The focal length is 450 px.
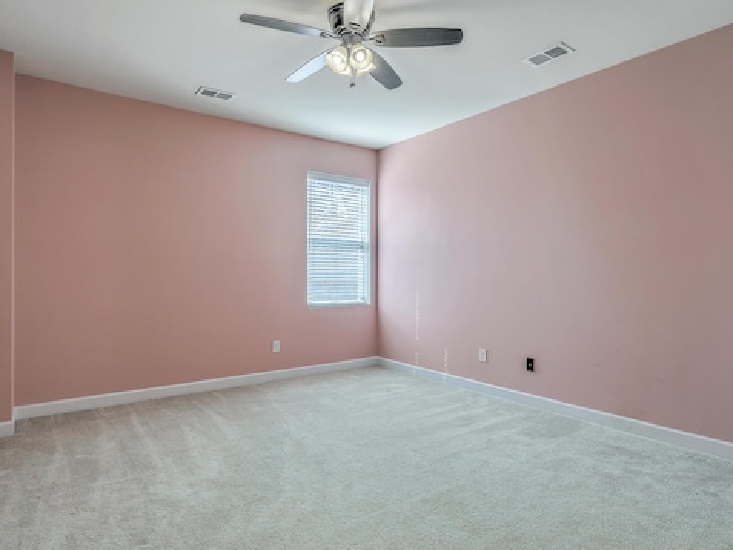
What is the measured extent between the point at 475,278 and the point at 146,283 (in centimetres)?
314

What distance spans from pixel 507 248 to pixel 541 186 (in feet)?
2.04

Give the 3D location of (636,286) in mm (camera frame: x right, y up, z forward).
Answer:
(1972, -85, 3348)

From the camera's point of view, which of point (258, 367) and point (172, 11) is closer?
point (172, 11)

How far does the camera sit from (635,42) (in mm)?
3085

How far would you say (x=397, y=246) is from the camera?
547cm

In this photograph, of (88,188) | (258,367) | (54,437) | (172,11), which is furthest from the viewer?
(258,367)

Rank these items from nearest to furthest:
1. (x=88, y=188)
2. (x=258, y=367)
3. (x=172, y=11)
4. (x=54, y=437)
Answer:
(x=172, y=11) < (x=54, y=437) < (x=88, y=188) < (x=258, y=367)

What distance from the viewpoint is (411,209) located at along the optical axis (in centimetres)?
528

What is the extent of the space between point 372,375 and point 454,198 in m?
2.15

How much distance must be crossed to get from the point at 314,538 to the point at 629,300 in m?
2.77

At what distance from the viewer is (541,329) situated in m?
3.95

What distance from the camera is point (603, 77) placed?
3.52 meters

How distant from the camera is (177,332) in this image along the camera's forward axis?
14.1 ft

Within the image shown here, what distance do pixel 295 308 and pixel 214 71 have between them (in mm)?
2554

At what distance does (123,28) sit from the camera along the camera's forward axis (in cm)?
288

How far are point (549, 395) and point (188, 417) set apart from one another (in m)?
3.01

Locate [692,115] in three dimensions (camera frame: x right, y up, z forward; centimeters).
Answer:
(217, 106, 306)

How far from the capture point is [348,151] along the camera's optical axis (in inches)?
217

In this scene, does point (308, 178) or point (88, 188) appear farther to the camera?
point (308, 178)

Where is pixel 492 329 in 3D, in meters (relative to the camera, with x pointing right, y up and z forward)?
(1.20, -0.52, 4.36)

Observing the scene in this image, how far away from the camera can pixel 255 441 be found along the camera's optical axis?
3122 millimetres

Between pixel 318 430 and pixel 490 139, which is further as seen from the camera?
pixel 490 139
